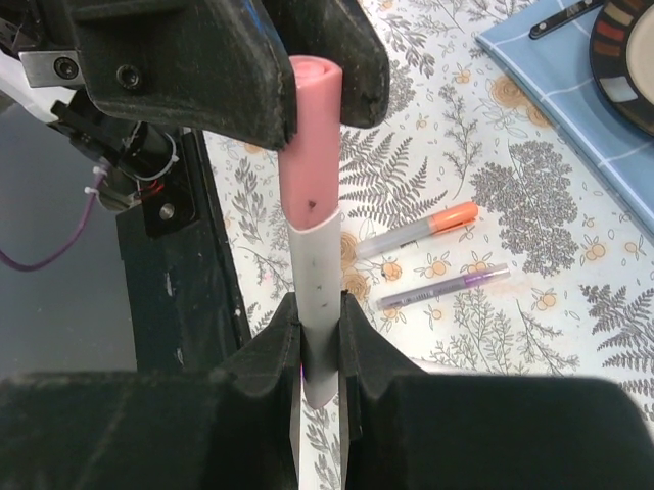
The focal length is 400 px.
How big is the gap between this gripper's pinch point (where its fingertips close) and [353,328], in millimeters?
46

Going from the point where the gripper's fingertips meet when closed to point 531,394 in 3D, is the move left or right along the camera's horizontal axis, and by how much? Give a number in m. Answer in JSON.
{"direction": "right", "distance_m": 0.019}

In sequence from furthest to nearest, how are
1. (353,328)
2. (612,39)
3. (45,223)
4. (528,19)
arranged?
1. (45,223)
2. (528,19)
3. (612,39)
4. (353,328)

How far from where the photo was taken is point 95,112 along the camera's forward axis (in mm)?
370

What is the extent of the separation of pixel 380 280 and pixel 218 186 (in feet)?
0.739

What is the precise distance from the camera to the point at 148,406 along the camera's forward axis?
0.108ft

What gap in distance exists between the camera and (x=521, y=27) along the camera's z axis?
1.355ft

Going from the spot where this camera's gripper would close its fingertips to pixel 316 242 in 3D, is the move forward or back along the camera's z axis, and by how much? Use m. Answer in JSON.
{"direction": "back", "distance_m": 0.049}

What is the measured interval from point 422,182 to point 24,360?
1.691 feet

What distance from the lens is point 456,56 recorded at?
43.1 centimetres

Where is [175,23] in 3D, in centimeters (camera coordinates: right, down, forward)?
(-3.3, -5.0, 8.7)

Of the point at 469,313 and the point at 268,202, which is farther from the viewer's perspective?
the point at 268,202

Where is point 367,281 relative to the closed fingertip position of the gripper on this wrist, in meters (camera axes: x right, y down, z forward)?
(0.040, 0.012, 0.239)

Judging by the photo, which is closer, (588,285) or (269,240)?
(588,285)

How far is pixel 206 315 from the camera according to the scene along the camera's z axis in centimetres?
42.9

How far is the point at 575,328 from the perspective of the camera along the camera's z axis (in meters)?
0.326

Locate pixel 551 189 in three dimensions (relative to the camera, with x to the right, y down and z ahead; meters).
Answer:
(0.204, -0.055, 0.363)

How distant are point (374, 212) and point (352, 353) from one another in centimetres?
32.6

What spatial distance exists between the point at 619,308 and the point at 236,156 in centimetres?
41.0

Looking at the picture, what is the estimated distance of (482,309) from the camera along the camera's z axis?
1.151 ft

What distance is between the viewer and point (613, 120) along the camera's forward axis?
361mm

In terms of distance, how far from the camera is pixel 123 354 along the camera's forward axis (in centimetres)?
44.6

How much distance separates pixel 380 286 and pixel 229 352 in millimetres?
168

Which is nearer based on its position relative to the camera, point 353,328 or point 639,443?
point 639,443

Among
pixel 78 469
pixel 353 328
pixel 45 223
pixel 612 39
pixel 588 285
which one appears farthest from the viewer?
pixel 45 223

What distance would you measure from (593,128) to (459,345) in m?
0.232

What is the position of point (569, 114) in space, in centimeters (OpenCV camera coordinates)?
(22.1, -12.3, 36.2)
